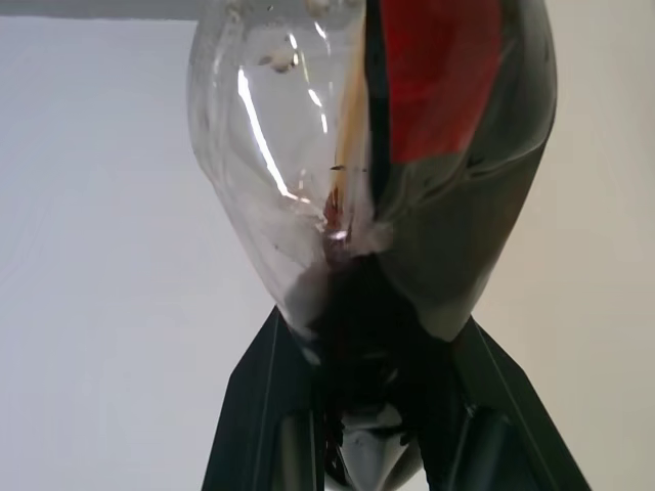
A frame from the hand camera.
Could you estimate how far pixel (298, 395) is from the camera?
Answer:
Roughly 0.062 m.
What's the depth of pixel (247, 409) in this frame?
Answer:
Roughly 0.061 m.
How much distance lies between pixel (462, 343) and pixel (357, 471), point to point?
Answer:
Roughly 0.032 m.
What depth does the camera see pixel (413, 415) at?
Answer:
Roughly 0.071 m.
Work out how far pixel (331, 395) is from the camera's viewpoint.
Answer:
Roughly 0.067 m.
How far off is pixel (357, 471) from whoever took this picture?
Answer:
Roughly 0.077 m.
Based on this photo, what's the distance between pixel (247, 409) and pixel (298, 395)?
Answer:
Roughly 0.008 m.
